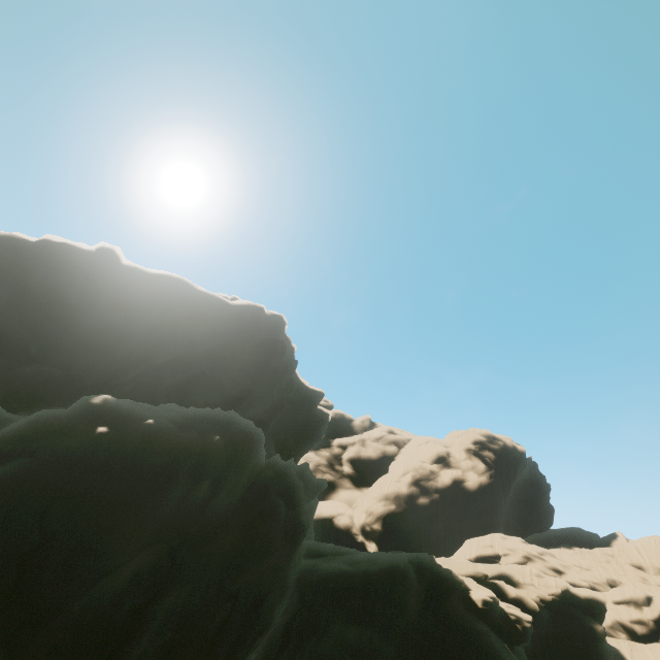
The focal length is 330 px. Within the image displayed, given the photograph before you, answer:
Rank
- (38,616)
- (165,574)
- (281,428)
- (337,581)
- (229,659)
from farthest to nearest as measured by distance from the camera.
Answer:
(281,428) > (337,581) > (165,574) > (229,659) > (38,616)

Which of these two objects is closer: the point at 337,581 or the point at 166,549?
the point at 166,549

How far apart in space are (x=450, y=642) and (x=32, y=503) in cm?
1935

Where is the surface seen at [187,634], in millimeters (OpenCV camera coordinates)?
(-4886, 10425, 11289)

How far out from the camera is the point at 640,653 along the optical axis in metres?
34.3

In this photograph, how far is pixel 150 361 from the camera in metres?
30.2

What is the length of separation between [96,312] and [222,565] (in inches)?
1143

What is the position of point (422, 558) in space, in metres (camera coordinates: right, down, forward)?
(5.80, 14.36, 20.75)

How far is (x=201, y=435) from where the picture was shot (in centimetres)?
1452

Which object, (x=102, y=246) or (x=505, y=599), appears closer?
(x=505, y=599)

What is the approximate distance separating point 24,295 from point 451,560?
135 ft

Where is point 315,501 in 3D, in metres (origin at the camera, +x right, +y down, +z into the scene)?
(-1.37, 15.70, 30.17)

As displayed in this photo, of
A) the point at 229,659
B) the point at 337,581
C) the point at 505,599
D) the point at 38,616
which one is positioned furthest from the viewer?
the point at 505,599

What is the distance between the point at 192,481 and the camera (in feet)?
43.3

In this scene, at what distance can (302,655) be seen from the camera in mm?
14414

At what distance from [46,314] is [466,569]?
130ft

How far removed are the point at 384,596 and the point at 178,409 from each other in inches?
571

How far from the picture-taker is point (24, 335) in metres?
27.6

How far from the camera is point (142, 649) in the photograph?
10.8 m

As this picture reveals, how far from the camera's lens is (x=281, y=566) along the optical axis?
14695mm

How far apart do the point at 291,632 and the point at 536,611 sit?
57.0 ft

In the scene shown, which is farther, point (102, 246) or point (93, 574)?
point (102, 246)

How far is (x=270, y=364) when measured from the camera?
129 ft
